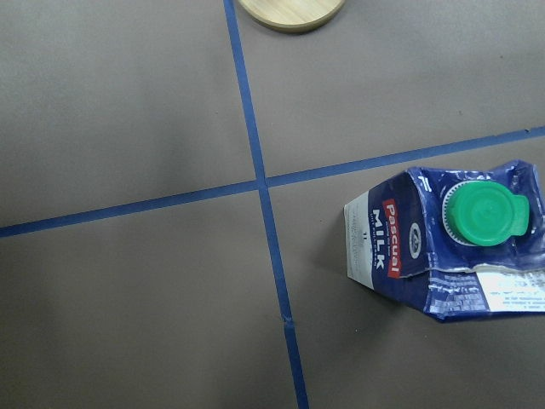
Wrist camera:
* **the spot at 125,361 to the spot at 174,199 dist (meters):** 0.160
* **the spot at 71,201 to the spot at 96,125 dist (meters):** 0.079
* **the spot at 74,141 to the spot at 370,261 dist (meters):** 0.307
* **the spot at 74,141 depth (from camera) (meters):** 0.392
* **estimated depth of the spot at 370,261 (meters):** 0.272
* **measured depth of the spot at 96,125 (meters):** 0.393
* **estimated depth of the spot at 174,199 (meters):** 0.386
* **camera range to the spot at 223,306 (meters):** 0.377
